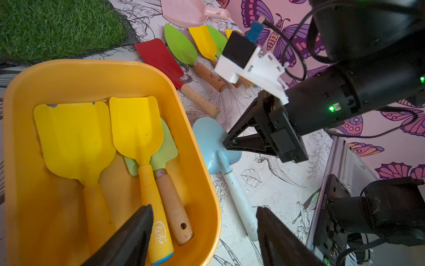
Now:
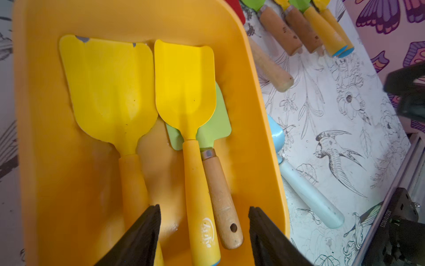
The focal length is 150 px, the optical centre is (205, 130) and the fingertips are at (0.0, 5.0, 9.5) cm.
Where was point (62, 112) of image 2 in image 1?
[35, 160]
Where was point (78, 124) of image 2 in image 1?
[48, 168]
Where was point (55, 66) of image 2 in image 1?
[30, 127]
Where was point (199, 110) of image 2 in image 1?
[151, 142]
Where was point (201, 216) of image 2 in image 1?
[155, 221]
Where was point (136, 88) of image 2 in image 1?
[97, 134]
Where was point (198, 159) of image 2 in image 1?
[151, 178]
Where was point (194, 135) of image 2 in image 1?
[147, 161]
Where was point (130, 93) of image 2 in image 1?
[92, 138]
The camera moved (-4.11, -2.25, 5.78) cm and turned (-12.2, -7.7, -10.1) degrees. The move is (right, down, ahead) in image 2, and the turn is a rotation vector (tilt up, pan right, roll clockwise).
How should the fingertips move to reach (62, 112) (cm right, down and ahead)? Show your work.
In image 1: (35, 160)
Lens distortion: small
Corrected for the turn = (35, 160) rotated by (12.2, 7.7, 10.1) degrees = (75, 101)
Parallax in x = 75 - 62 = 13 px
Pixels from centre = 75 - 205 = -130 px
Depth = (focal length * move right - pixels from centre * move ahead) / parallax = (150 * (-4.11) - (-130) * 5.78) / 13 = (-616.5 - (-751.4)) / 13 = 134.9 / 13 = 10.4 cm
Right of the camera = (x - centre x) * depth / focal length = (62 - 205) * 10.4 / 150 = -9.9 cm
Down from the camera = (y - centre y) * depth / focal length = (112 - 130) * 10.4 / 150 = -1.2 cm
From the fingertips = (right, down, depth) - fingertips = (-9.9, -1.2, 10.4) - (0.0, 5.0, 9.5) = (-9.9, -6.2, 0.9) cm
Would closing now pinch that exact spot? no
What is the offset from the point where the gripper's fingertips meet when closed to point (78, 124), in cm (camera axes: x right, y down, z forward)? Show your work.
In image 1: (48, 168)
Lens distortion: small, but non-square pixels can throw off triangulation
Depth: about 12.3 cm
Right of the camera = (x - centre x) * depth / focal length = (78 - 205) * 12.3 / 150 = -10.4 cm
Down from the camera = (y - centre y) * depth / focal length = (124 - 130) * 12.3 / 150 = -0.5 cm
From the fingertips = (right, down, depth) - fingertips = (-10.4, -0.5, 12.3) - (0.0, 5.0, 9.5) = (-10.4, -5.5, 2.8) cm
Would closing now pinch that exact spot? no
